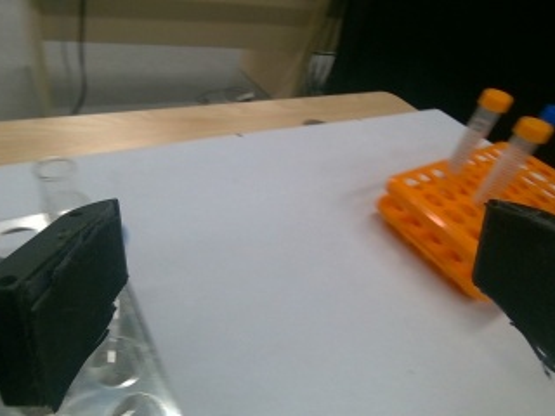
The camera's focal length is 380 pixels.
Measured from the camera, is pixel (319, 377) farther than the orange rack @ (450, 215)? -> No.
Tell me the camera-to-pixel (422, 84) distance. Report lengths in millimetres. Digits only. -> 1352
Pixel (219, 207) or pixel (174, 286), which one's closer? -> pixel (174, 286)
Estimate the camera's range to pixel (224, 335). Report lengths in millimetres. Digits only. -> 236
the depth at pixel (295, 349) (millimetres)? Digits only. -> 242
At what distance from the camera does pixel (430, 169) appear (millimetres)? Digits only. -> 370
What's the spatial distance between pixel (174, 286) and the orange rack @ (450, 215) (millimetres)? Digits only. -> 232
